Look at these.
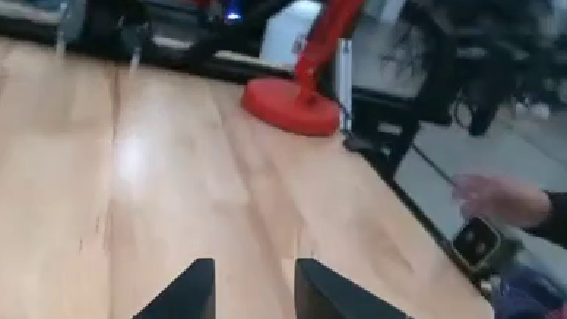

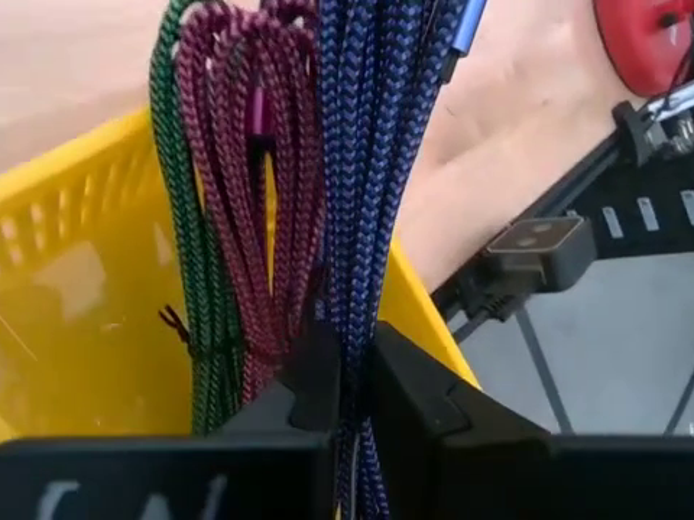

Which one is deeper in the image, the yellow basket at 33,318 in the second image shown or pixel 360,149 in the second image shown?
the yellow basket at 33,318 in the second image shown
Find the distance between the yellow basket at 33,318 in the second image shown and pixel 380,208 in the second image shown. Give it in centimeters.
approx. 12.9cm
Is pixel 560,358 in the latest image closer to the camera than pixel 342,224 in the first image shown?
no
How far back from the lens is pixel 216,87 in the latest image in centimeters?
approx. 9.3cm
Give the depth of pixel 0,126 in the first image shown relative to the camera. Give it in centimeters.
approx. 43.1cm
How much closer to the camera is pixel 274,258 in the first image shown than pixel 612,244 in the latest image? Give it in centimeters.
28.6cm
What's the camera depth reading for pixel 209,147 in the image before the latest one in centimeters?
approx. 54.3cm
